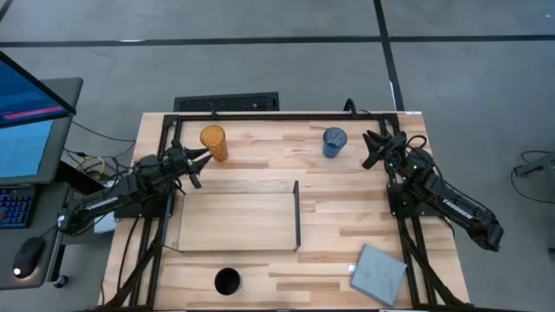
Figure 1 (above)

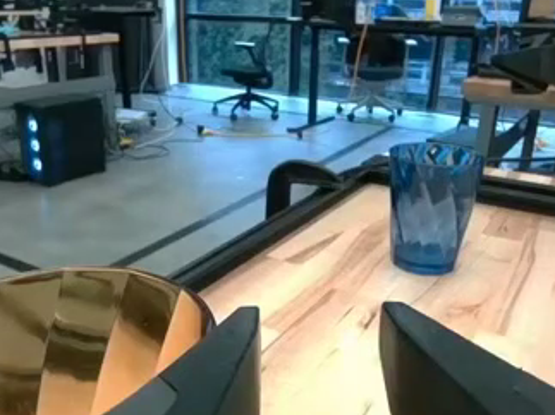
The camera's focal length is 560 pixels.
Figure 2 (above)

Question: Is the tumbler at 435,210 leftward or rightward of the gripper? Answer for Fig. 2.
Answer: right

